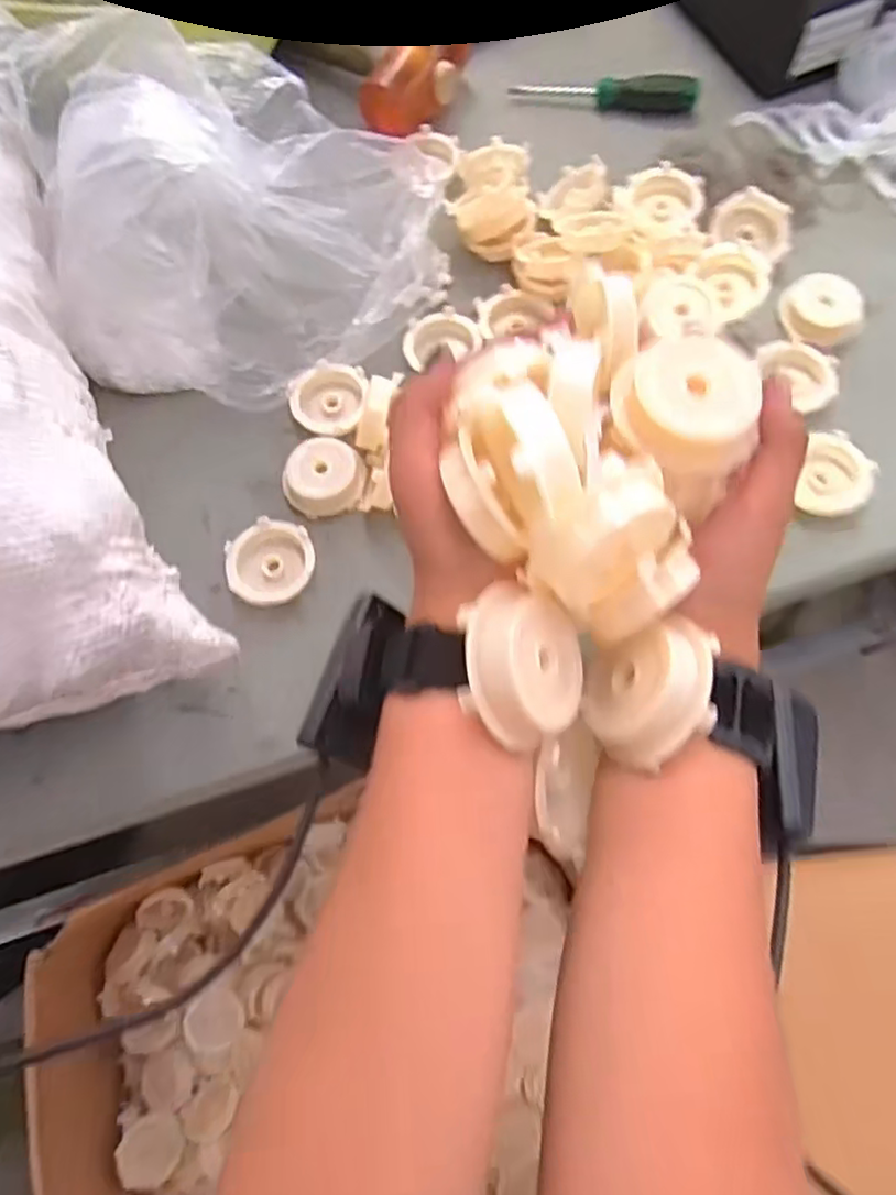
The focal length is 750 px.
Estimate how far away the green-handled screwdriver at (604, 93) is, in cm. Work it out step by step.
Edge pixels: (509, 95), (699, 95)
True span across the line of sight ~ 16.3 cm
Span in the image = 699 - 509 = 190 px
Distance = focal length * true span / span in the image = 750 * 16.3 / 190 = 64.3 cm
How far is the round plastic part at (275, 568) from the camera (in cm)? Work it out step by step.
Edge pixels: (224, 562), (315, 562)
True span across the line of sight ~ 6.2 cm
Span in the image = 315 - 224 = 91 px
Distance = focal length * true span / span in the image = 750 * 6.2 / 91 = 51.1 cm
